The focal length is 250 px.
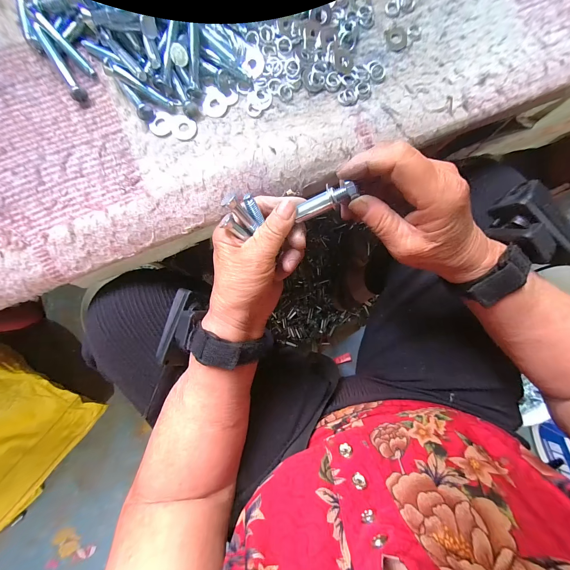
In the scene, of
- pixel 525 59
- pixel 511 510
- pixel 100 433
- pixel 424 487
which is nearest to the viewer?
pixel 511 510

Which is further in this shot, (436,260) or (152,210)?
(152,210)

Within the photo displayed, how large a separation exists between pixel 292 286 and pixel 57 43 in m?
0.531

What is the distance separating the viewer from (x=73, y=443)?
621mm

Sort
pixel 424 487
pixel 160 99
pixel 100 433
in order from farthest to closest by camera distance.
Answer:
pixel 100 433 > pixel 160 99 > pixel 424 487

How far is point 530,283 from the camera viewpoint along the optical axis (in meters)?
0.191

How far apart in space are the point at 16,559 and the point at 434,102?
1.367 meters

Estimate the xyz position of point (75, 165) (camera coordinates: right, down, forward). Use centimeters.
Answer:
(-17.9, -10.2, 21.0)

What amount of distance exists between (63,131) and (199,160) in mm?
118

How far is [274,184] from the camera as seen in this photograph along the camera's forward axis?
0.223 m

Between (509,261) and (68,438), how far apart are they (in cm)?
93.4

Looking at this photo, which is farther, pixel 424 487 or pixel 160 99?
pixel 160 99

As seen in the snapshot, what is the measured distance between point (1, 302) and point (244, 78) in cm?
28.8

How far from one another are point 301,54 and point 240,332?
0.849 feet

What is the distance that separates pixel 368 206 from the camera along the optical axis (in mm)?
176

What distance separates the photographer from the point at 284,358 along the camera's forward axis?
0.340 m

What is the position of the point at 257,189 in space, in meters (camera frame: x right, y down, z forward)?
(-0.025, -0.086, 0.222)

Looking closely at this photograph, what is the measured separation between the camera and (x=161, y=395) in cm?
24.1

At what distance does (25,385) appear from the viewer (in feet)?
1.869

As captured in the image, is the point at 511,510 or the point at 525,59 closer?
the point at 511,510

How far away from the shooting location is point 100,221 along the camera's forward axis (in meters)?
0.207

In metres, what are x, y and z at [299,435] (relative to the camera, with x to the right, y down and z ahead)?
(0.018, 0.178, 0.291)

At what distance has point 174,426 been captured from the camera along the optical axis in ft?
0.709
